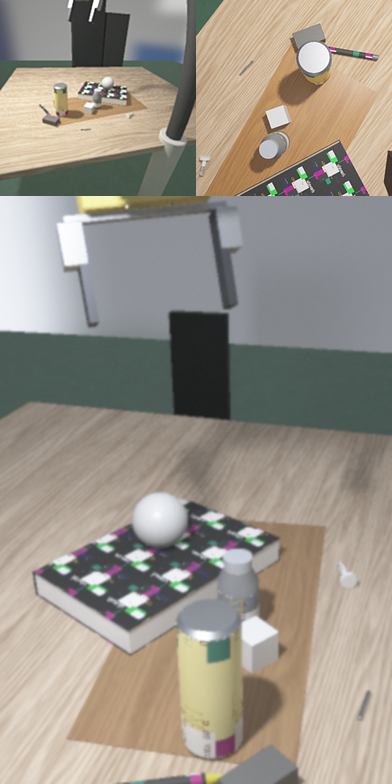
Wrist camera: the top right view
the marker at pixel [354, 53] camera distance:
45.7 cm.
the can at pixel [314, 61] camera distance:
34.3 cm.
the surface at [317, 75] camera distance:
34.4 cm.
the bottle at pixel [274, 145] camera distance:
38.8 cm.
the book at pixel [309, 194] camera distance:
43.5 cm.
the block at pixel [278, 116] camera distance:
44.7 cm.
